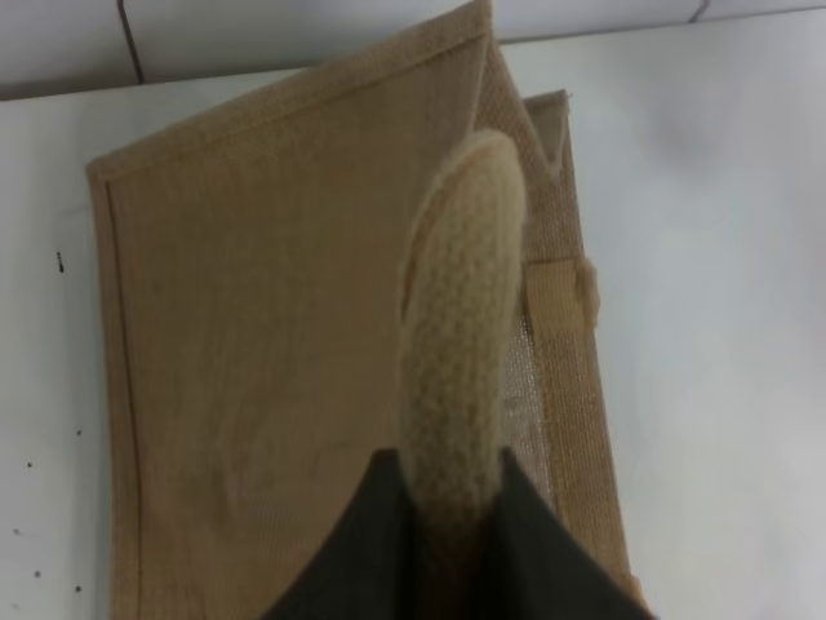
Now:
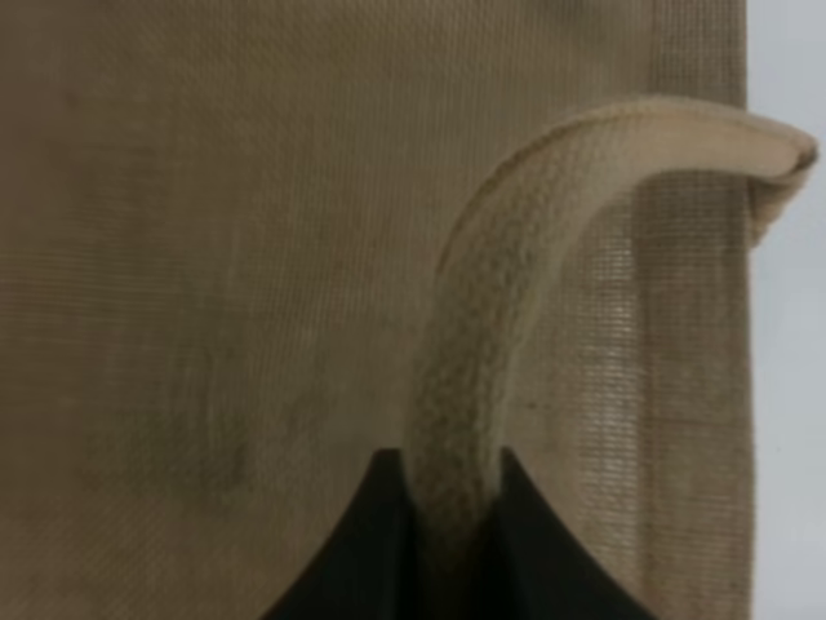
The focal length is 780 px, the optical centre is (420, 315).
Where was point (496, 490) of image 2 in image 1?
on the gripper
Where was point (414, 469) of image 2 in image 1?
on the gripper
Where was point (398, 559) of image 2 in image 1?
on the gripper
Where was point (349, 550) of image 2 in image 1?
on the gripper
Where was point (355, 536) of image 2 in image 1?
on the gripper
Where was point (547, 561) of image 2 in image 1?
on the gripper
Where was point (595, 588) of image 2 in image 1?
on the gripper
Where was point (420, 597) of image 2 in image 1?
on the gripper
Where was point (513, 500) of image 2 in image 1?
on the gripper
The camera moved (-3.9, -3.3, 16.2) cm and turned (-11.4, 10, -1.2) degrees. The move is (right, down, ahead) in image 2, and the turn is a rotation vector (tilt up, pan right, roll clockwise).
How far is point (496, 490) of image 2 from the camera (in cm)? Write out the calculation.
Same point in image 1: it moves with the camera, so can't triangulate
Depth ≈ 10.4 cm
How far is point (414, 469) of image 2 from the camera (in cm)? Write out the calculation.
Same point in image 1: it moves with the camera, so can't triangulate
Depth ≈ 10.0 cm
